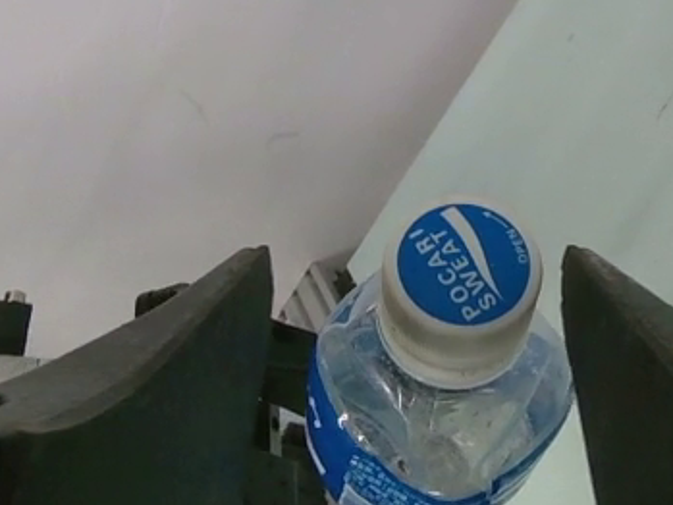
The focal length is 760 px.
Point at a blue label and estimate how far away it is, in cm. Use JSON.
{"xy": [461, 259], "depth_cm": 15.8}
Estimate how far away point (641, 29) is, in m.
0.622
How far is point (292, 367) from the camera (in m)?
0.262
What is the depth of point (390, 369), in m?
0.186
